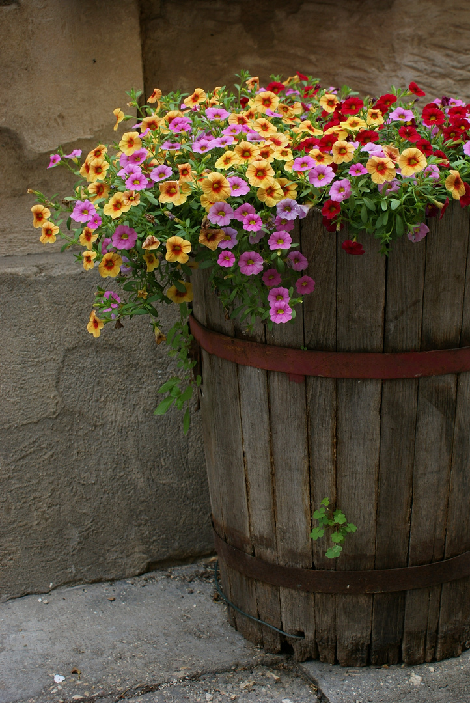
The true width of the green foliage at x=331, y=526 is 48 millimetres.
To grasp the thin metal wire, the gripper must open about 4 millimetres.
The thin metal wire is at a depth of 1172 millimetres.
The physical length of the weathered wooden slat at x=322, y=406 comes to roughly 484 millimetres.
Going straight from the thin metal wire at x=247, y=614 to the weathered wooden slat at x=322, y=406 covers 314 millimetres.
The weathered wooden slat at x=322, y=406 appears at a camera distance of 1025 millimetres.
